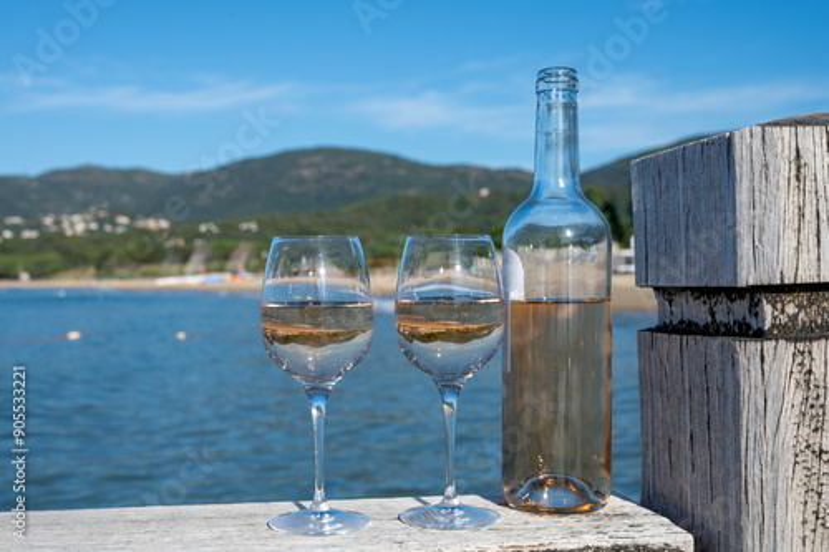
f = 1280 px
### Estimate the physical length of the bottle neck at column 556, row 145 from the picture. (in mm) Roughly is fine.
It comes to about 78 mm.

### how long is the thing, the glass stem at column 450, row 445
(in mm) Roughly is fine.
Roughly 80 mm.

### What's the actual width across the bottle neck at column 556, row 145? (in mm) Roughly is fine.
30 mm

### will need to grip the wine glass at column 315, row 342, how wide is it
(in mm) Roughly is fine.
Around 69 mm, I'd say.

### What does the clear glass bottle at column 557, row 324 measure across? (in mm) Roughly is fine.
It measures about 70 mm.

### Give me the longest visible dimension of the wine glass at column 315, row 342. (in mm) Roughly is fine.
It's about 199 mm long.

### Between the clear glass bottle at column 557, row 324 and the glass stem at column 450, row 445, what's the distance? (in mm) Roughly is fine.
Around 116 mm, point to point.

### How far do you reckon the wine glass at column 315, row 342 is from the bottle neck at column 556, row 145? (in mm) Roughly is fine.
Around 229 mm.

